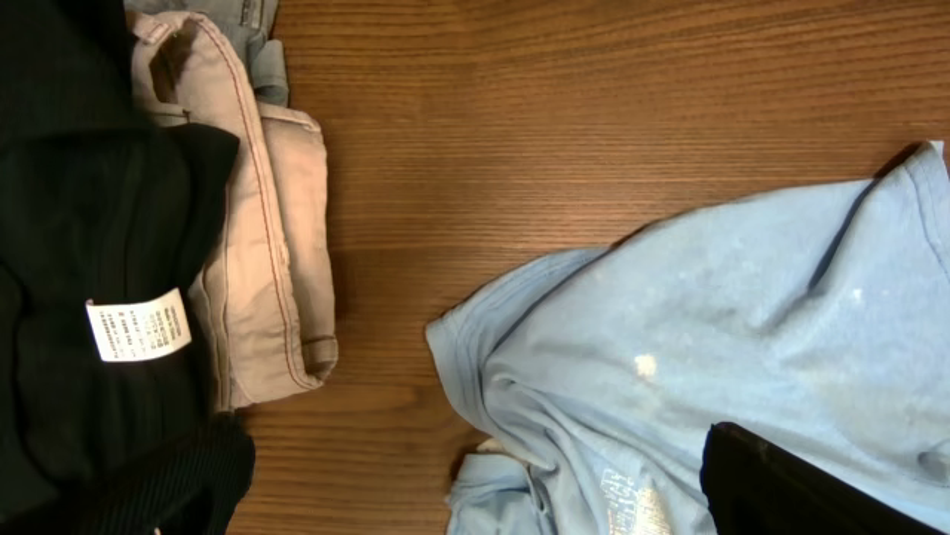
[request] Suppose I mirror this picture across its horizontal axis. Would the T-shirt located at <757, 318> then appear on the left or right?
[reply] right
[request] If the robot shifts sideways to the camera's left, does it go toward or away from the black garment located at <113, 180>?
[reply] toward
[request] Sweeping sideways from the photo's centre, which direction gets you to the black garment located at <113, 180> before you hit the edge, right or left?
[reply] left
